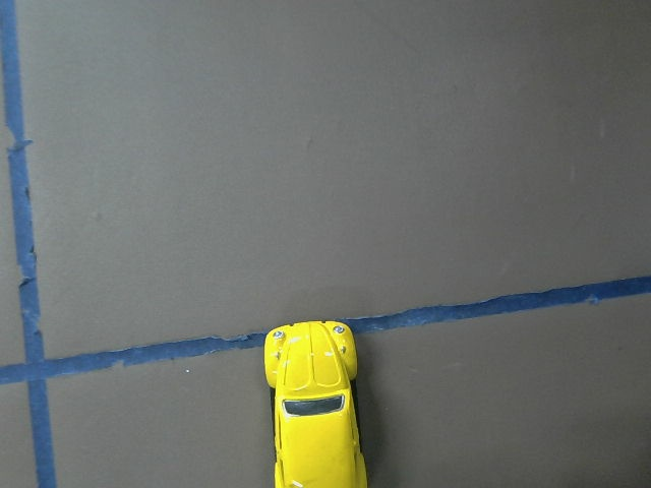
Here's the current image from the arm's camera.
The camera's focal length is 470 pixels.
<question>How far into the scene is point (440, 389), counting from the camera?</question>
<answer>261 mm.</answer>
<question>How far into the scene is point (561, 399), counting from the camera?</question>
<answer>262 mm.</answer>
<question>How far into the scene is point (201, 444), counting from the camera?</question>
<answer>254 mm.</answer>
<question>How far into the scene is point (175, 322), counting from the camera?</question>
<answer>259 mm.</answer>
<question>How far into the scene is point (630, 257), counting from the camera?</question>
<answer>271 mm.</answer>
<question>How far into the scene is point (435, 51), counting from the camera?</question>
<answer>278 mm.</answer>
